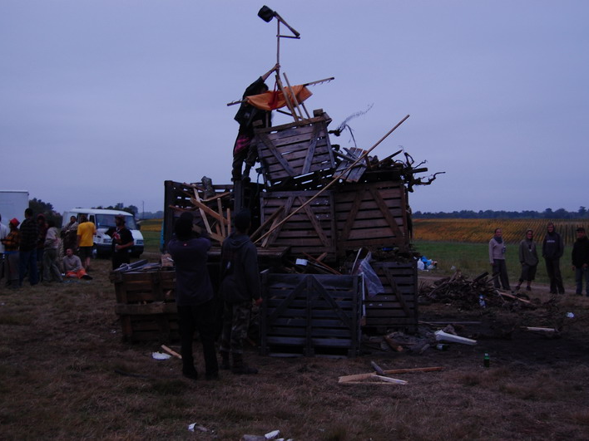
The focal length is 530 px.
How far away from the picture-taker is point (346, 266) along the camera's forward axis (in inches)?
350

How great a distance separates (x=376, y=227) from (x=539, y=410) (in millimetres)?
4391

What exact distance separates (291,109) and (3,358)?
6296 millimetres

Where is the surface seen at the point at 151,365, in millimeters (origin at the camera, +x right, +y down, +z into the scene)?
(-1833, 1861, 6854)

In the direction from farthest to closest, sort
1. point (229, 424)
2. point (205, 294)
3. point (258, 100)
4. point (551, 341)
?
point (258, 100), point (551, 341), point (205, 294), point (229, 424)

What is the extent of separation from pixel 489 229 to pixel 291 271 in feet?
221

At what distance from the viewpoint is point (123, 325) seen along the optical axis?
317 inches

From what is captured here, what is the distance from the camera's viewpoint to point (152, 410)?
5092 mm

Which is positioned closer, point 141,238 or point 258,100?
point 258,100

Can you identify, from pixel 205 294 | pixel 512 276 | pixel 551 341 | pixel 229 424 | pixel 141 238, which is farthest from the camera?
pixel 141 238

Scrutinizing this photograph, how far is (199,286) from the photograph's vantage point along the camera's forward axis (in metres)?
6.35

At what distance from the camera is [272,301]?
7.72 meters

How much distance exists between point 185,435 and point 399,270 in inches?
203

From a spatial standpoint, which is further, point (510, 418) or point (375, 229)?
point (375, 229)

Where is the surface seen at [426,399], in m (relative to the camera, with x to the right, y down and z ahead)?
(1.39, 1.90, 5.59)

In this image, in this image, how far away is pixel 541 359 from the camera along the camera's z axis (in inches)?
296

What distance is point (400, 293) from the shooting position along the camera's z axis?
8.77 m

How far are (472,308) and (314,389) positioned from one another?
23.8ft

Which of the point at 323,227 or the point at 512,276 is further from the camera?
the point at 512,276

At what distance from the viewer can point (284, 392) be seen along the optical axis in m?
5.76

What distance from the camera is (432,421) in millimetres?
4895

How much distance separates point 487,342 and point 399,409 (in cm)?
394

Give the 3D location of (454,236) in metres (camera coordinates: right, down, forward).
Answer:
(19.79, 1.95, 65.26)
